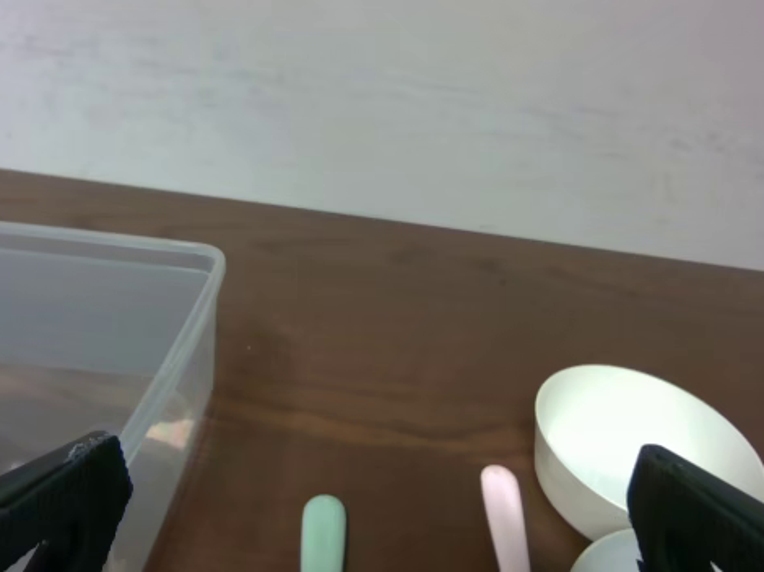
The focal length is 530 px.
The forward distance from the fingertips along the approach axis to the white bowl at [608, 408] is 21.0cm.
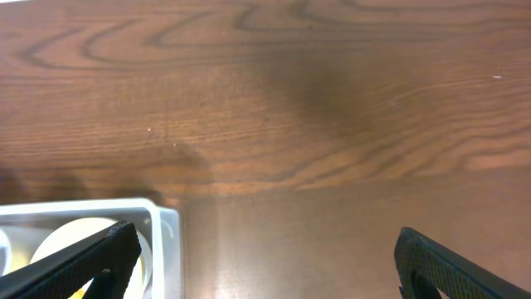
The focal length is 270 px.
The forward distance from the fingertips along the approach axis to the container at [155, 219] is 13.4cm.
